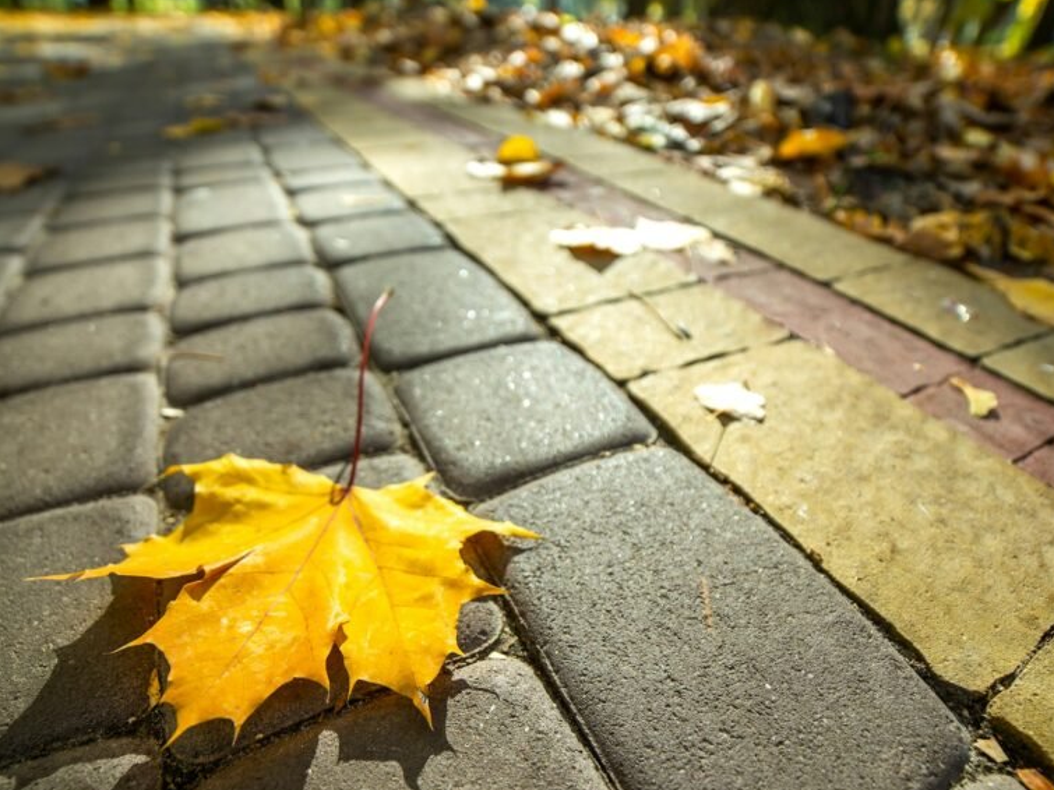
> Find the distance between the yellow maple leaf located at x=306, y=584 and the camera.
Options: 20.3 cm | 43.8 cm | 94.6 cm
20.3 cm
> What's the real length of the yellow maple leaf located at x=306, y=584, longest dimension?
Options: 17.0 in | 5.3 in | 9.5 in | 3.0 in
5.3 in
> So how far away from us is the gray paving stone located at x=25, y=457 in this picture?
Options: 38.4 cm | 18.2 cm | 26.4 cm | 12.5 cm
26.4 cm
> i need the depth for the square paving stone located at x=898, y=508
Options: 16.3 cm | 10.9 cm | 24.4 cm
24.4 cm
